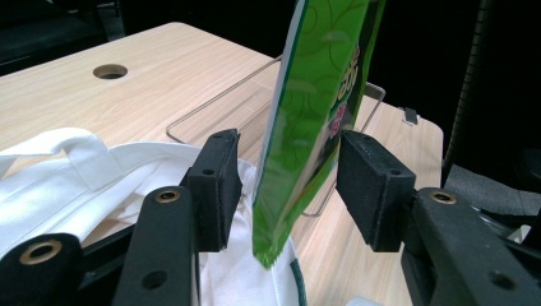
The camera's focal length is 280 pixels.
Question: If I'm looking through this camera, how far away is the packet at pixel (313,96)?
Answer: approx. 3.5 in

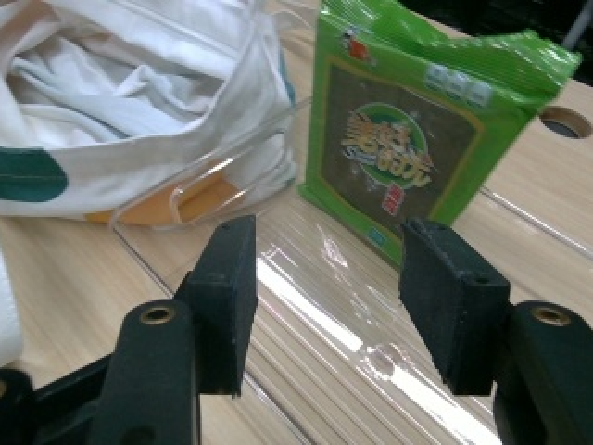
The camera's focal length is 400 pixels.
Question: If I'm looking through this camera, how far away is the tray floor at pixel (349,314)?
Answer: approx. 9.7 in

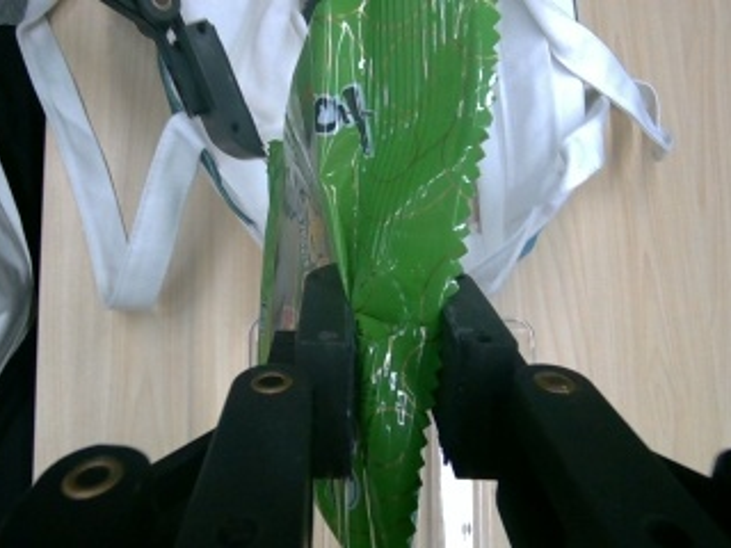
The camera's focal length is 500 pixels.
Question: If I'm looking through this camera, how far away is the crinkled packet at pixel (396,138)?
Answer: approx. 3.1 in

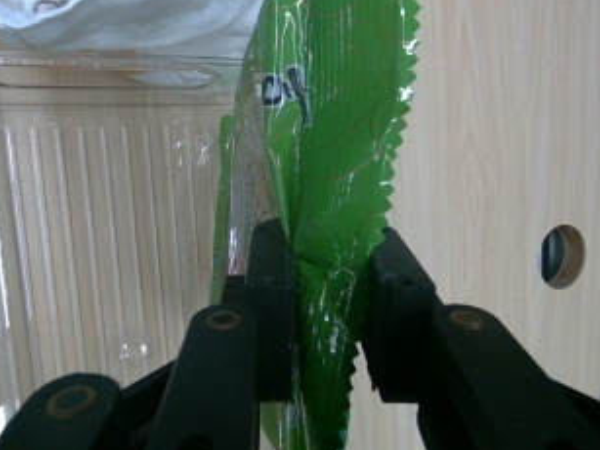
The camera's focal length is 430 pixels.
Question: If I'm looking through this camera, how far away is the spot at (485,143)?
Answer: approx. 11.6 in

